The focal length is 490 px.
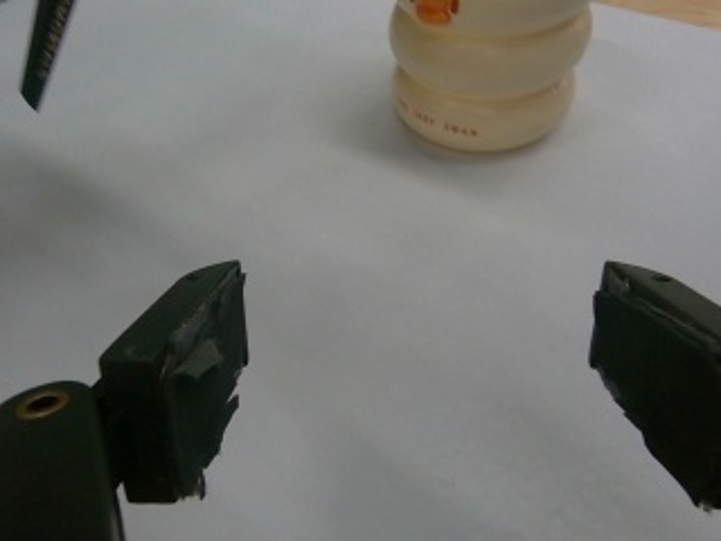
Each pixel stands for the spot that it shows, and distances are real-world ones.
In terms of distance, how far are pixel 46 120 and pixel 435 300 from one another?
0.29m

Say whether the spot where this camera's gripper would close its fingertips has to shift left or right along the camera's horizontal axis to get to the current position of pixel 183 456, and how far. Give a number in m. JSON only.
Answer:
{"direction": "left", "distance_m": 0.038}

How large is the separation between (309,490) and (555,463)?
3.39 inches

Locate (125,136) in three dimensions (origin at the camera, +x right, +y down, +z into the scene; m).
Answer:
(-0.148, -0.085, 0.311)

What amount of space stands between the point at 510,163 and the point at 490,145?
0.02 m

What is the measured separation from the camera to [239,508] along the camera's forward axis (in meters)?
0.17

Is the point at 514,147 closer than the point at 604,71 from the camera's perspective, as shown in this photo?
Yes

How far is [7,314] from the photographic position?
0.759 feet

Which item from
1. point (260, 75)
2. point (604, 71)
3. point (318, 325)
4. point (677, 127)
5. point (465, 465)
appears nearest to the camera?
point (465, 465)

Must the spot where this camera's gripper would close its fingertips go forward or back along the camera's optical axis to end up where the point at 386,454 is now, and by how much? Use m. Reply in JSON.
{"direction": "forward", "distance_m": 0.064}

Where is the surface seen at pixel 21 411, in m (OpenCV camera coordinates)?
(-0.046, 0.019, 0.067)

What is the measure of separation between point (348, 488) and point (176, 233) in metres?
0.15

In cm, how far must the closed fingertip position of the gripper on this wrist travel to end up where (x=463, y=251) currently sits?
12.3

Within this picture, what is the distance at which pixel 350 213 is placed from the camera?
252 millimetres

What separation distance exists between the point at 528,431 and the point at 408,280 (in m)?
0.08

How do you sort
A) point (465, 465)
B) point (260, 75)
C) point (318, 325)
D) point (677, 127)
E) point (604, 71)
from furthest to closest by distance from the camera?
point (260, 75), point (604, 71), point (677, 127), point (318, 325), point (465, 465)

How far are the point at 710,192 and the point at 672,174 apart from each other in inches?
0.77

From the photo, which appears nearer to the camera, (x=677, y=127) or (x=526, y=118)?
(x=526, y=118)

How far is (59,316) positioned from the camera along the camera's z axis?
22.8 centimetres

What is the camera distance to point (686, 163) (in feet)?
0.82

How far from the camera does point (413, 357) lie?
0.20m

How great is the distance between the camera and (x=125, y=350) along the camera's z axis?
0.07m

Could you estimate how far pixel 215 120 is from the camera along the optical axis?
0.31 meters

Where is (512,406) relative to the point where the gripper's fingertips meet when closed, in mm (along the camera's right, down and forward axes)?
(45, 45, 69)

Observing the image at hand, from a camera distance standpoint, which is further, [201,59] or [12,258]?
[201,59]

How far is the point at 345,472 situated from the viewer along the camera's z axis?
0.570ft

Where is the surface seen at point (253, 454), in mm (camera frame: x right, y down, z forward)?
(-39, 68, 181)
